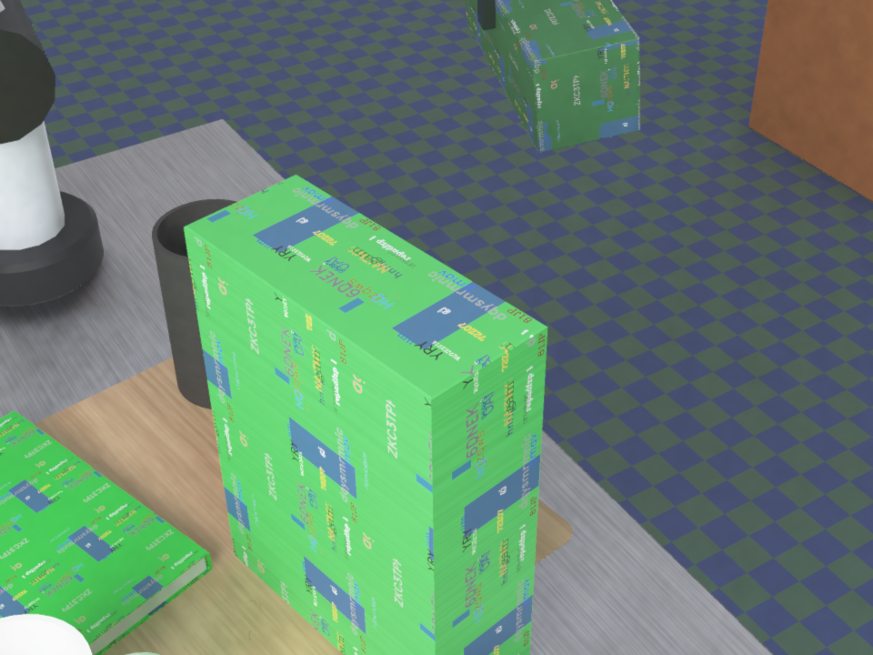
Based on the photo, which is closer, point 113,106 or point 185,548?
point 185,548

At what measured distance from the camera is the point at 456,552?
1.841ft

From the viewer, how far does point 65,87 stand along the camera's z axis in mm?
3048

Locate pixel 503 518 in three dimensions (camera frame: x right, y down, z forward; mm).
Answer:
(29, 84, 576)

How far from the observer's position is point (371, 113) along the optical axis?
2938 mm

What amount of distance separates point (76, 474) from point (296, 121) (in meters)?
2.226

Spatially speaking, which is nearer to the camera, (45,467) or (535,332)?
(535,332)

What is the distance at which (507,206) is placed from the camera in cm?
263.2

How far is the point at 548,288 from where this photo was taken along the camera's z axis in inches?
94.91

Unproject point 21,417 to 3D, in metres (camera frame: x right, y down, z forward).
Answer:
(-0.253, 0.055, 0.796)

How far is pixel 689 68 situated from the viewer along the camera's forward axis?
309.4 centimetres

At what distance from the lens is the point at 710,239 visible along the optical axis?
2.531m

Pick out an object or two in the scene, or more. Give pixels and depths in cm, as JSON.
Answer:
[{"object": "box", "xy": [565, 67], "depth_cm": 91.4}]

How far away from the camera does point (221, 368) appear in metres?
0.627

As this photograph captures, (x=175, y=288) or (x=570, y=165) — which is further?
(x=570, y=165)

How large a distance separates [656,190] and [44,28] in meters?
1.639

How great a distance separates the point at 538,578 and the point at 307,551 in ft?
0.452

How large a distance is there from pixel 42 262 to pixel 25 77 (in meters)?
0.134
